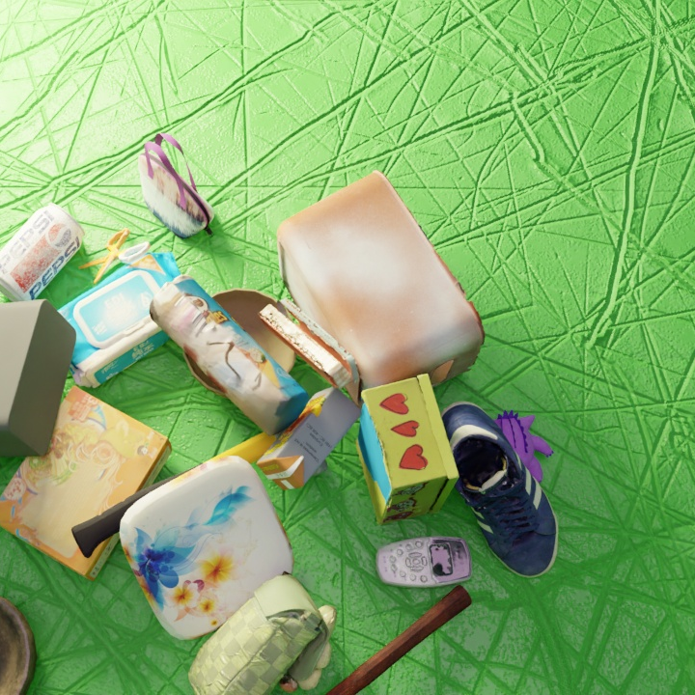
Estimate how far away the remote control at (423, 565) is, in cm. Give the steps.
Edge pixels: (376, 565), (470, 559)
Real size across the line of sight ≈ 11.5 cm
Size in the image = √((470 - 376)² + (565 - 559)²) = 94 px
Focal length ≈ 890 px
Depth = focal length · real size / size in the image = 890 · 11.5 / 94 = 108.9 cm
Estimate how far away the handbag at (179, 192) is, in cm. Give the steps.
Edge pixels: (159, 133), (210, 234)
Real size across the line of sight ≈ 15.4 cm
Size in the image = √((210 - 159)² + (234 - 133)²) = 113 px
Depth = focal length · real size / size in the image = 890 · 15.4 / 113 = 121.3 cm
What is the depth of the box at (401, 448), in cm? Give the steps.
Edge pixels: (385, 384), (421, 515)
Real size across the line of sight ≈ 15.7 cm
Size in the image = √((421 - 385)² + (515 - 384)²) = 136 px
Depth = focal length · real size / size in the image = 890 · 15.7 / 136 = 102.7 cm
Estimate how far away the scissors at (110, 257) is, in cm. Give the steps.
Edge pixels: (83, 269), (126, 227)
Real size across the line of sight ≈ 8.4 cm
Size in the image = √((126 - 83)² + (269 - 227)²) = 60 px
Depth = focal length · real size / size in the image = 890 · 8.4 / 60 = 124.6 cm
